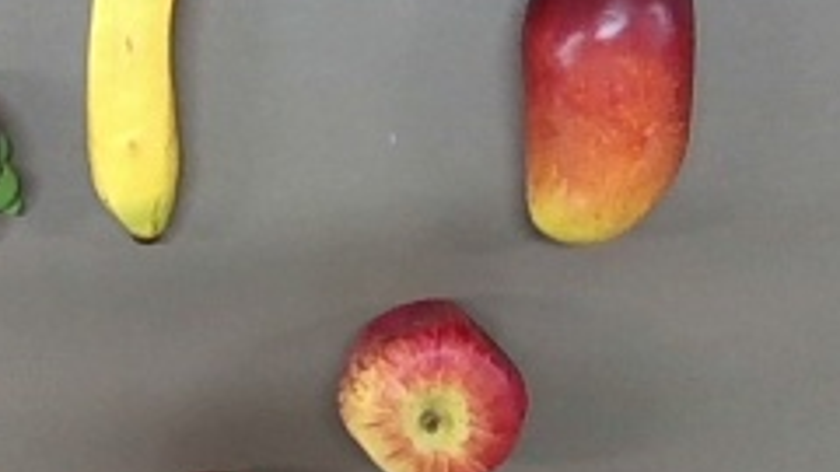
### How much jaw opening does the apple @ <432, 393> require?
For the apple @ <432, 393>, the width is 7.1 cm.

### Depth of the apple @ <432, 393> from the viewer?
Along the camera's viewing axis, the apple @ <432, 393> is 50.1 cm out.

